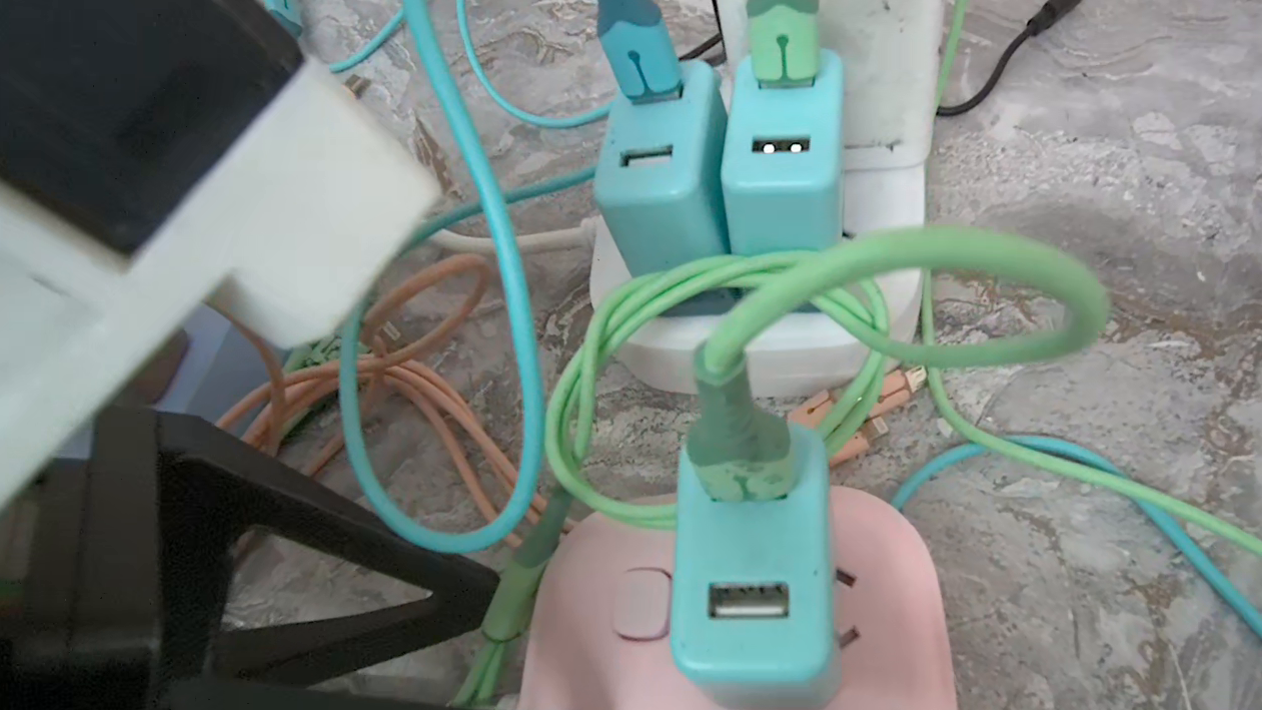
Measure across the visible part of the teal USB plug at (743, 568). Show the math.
Real size ~ 2.5 cm
Edge pixels: (673, 572), (831, 564)
Apparent size = sqrt((831 - 673)**2 + (572 - 564)**2) = 158 px
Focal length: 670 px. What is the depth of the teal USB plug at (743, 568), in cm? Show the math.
Depth = focal length * real size / apparent size = 670 * 2.5 / 158 = 10.6 cm
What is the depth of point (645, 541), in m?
0.164
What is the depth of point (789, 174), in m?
0.142
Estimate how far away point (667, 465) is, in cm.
20.6
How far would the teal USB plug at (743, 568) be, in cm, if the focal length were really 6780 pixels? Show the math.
Depth = focal length * real size / apparent size = 6780 * 2.5 / 158 = 107.3 cm
